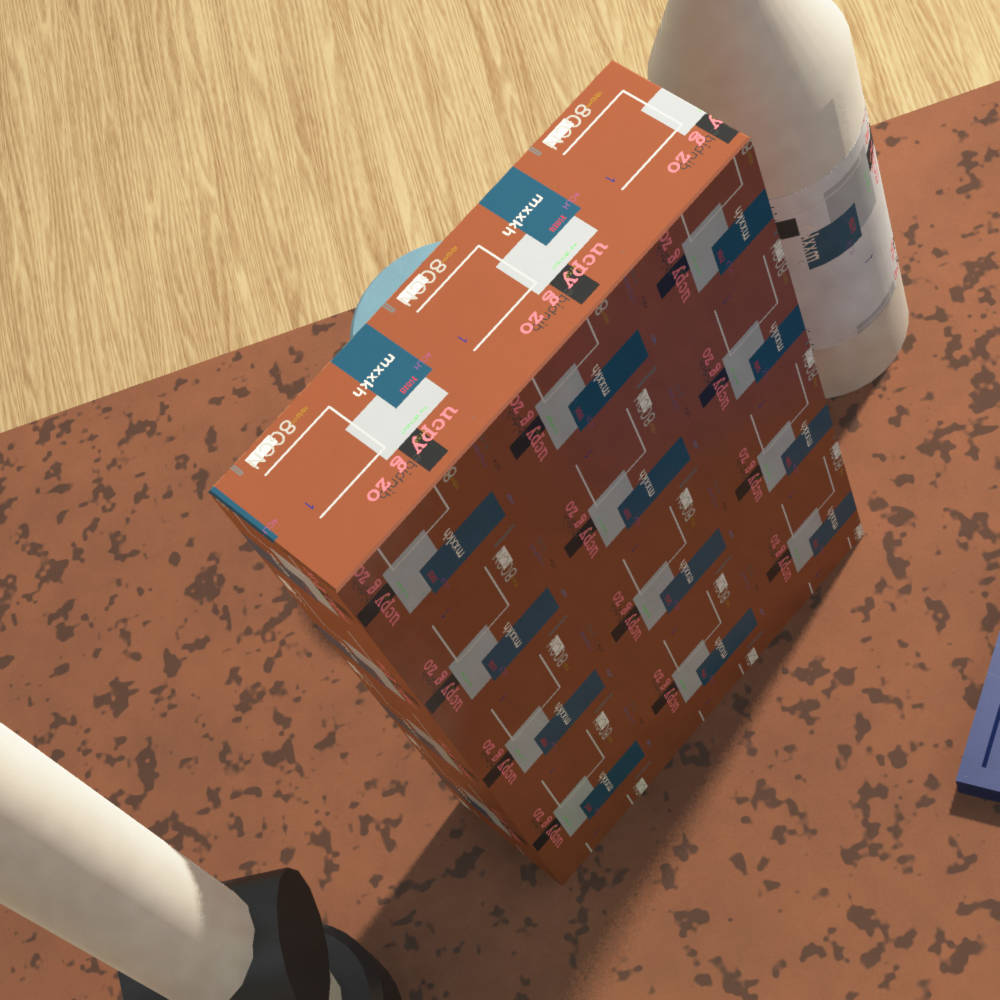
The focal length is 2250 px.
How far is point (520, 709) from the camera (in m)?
0.79
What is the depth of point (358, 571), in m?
0.67
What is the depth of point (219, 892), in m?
0.76
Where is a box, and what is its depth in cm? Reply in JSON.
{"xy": [565, 470], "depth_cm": 72.3}
